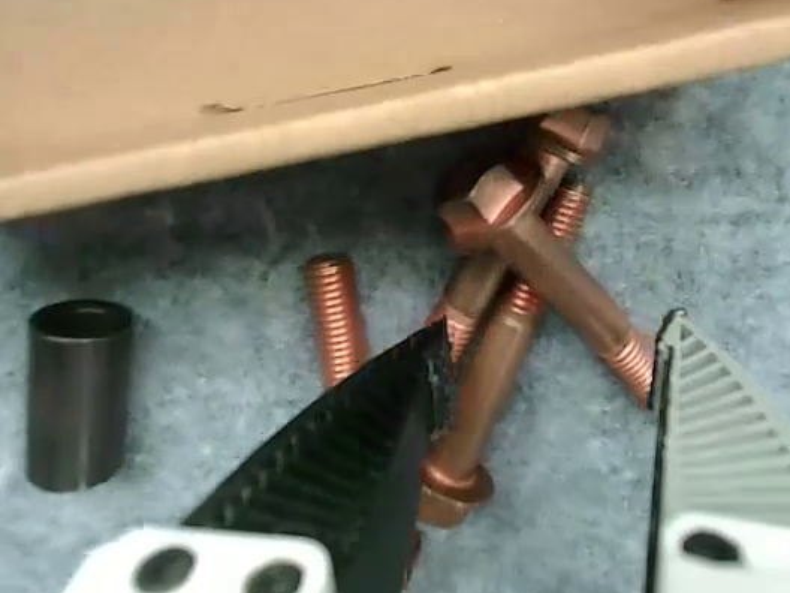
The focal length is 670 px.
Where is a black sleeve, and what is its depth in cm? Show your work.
Position in the image: (78, 393)
Opposite edges: (76, 489), (82, 299)
Apparent span = √((82 - 76)² + (489 - 299)²) = 190 px
Physical span ≈ 3.7 cm
Distance from the camera = focal length × physical span / apparent span = 670 × 3.7 / 190 = 13.0 cm
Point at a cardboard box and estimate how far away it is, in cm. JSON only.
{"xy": [374, 3], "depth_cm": 12.2}
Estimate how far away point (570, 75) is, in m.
0.076
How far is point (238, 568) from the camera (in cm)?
7.1
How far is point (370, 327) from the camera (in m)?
0.141
